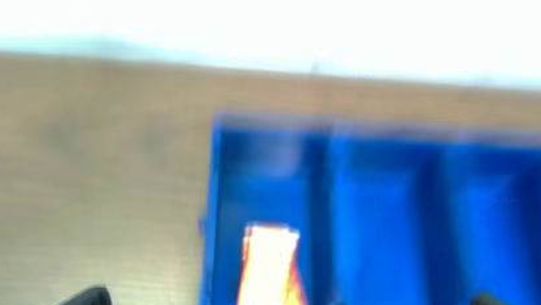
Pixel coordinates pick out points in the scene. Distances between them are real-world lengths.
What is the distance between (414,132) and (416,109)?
0.032 meters

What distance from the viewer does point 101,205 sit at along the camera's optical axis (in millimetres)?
389

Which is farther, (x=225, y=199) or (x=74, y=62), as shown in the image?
(x=74, y=62)

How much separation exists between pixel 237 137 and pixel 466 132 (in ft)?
0.951

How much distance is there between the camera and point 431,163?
398mm

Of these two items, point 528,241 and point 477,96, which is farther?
point 477,96

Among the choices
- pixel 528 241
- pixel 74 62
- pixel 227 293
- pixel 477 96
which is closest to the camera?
pixel 227 293

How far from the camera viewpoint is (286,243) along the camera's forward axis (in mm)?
350

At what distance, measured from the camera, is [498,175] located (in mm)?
420

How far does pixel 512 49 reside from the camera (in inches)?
15.97

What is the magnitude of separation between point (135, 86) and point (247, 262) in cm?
23.2

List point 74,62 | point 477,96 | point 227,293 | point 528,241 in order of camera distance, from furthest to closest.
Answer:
point 477,96
point 74,62
point 528,241
point 227,293

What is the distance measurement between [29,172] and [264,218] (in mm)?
220

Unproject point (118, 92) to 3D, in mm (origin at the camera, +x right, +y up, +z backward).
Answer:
(-157, 62, -446)

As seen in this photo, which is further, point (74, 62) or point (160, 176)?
point (74, 62)

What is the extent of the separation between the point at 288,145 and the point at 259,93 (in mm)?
119

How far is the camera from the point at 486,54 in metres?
0.413

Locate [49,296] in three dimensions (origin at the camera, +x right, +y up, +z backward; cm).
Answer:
(-18.0, -11.7, -34.7)

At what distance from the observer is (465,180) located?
1.407 feet

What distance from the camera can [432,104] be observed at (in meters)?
0.504

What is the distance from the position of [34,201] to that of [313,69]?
0.290 meters

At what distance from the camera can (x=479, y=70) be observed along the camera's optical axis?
0.445 metres

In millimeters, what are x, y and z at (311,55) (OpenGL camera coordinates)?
(41, 94, -417)
